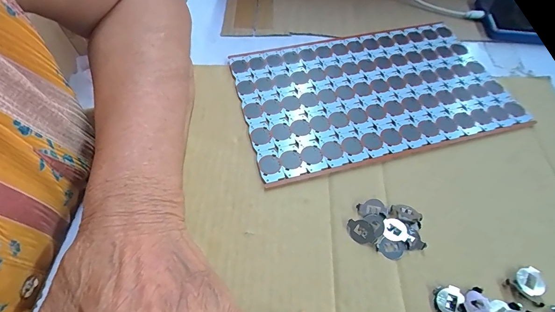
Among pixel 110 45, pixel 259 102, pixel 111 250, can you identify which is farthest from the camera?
pixel 259 102

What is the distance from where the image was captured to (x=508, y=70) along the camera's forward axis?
1.075 ft

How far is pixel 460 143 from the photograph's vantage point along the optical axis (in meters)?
0.267

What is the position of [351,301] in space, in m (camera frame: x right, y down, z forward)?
(0.047, 0.094, 0.198)

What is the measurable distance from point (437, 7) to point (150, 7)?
1.049ft

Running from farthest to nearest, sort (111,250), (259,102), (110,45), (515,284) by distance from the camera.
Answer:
(259,102) → (110,45) → (515,284) → (111,250)

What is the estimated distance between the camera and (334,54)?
1.041ft

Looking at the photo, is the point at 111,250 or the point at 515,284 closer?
the point at 111,250

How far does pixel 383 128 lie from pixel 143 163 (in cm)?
19.8

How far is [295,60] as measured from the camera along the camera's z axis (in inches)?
12.34

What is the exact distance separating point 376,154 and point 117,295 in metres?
0.204

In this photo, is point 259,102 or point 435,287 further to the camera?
point 259,102

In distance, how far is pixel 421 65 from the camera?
31.7 centimetres

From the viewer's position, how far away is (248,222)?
0.736 ft

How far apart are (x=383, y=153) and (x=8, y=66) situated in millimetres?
258

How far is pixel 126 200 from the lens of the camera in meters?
0.181

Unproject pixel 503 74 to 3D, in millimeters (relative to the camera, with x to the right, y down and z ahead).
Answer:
(241, -87, 327)

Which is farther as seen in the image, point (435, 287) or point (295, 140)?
point (295, 140)

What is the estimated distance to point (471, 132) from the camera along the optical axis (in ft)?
0.891

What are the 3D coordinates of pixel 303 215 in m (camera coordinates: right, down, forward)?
(0.019, 0.045, 0.230)

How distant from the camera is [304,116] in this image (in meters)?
0.277

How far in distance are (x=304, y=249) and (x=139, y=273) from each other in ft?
0.352

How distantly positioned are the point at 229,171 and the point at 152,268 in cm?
9.8
